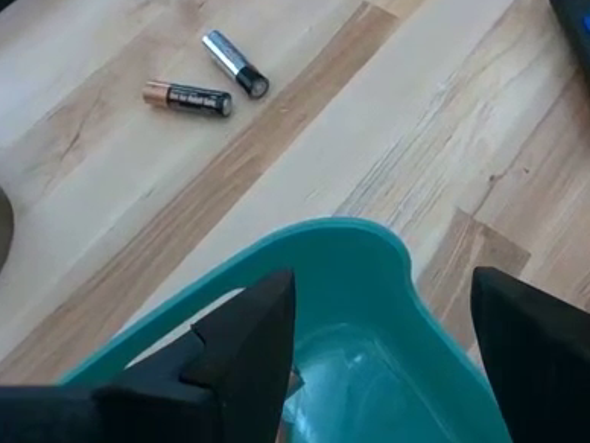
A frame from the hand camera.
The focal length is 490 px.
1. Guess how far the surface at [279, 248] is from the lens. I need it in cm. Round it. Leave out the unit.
16
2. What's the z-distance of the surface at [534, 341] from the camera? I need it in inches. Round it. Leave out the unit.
3
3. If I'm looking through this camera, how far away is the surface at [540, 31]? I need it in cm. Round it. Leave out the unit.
27
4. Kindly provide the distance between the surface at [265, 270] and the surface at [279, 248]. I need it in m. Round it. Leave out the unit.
0.01
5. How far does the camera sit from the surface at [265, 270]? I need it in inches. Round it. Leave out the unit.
6
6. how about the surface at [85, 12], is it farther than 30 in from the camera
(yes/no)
no
